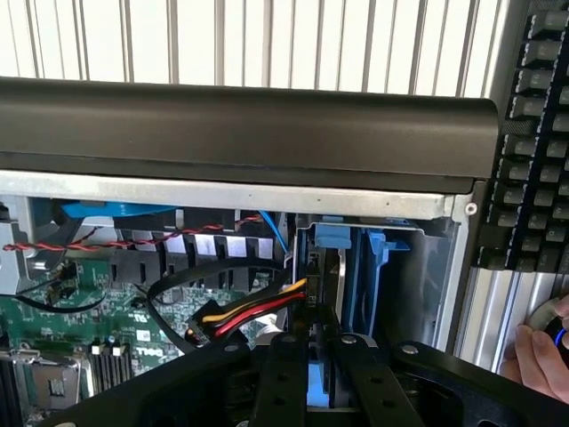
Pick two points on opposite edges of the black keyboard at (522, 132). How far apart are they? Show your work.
Actual span ≈ 18.3 cm
Edge pixels: (522, 38), (522, 270)
Span in the image = 270 - 38 = 232 px
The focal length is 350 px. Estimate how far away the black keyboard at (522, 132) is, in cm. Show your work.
Distance from the camera = focal length * actual span / span in the image = 350 * 18.3 / 232 = 27.6 cm
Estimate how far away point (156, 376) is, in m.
0.084
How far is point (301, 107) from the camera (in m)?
0.137
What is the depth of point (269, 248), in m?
0.227
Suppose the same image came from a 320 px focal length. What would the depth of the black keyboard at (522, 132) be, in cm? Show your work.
Distance from the camera = focal length * actual span / span in the image = 320 * 18.3 / 232 = 25.2 cm
